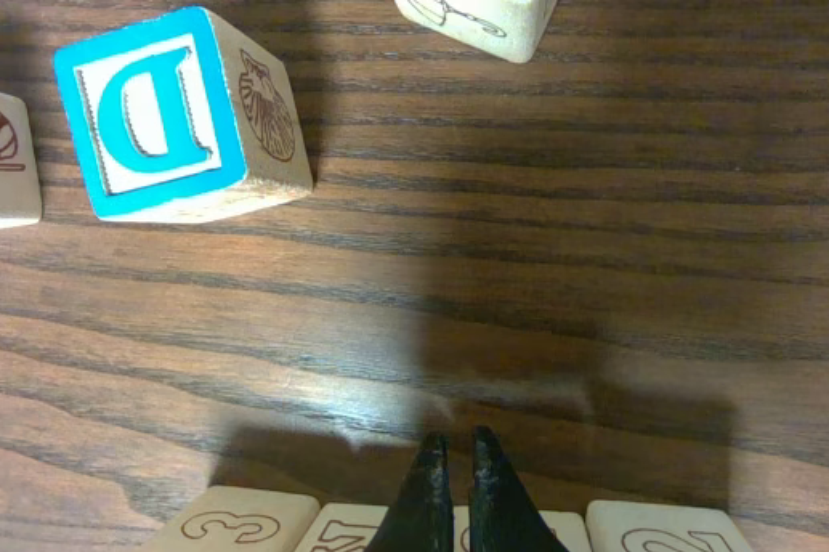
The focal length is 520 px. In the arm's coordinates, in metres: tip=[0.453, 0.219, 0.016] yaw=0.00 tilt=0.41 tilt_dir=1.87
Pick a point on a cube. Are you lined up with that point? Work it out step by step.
Cube: at (177, 93)
Where the gripper would land: (456, 438)
Error right in the image ≈ -0.044 m
Error up in the image ≈ 0.066 m
Image right, in the arm's axes = (cos(yaw), sin(yaw)) = (cos(0.00), sin(0.00)) = (1.000, 0.000)
Image up, in the arm's axes = (-sin(yaw), cos(yaw)) = (0.000, 1.000)
Move = error right × image right + error up × image up = -0.044 × (1.000, 0.000) + 0.066 × (0.000, 1.000) = (-0.044, 0.066) m
New position = tip + move = (0.453, 0.219) + (-0.044, 0.066) = (0.409, 0.285) m
Length of the move = √((-0.044)² + 0.066²) = 0.079 m
Lined up (within 0.02 m)? 0.079 ≥ 0.02, so no
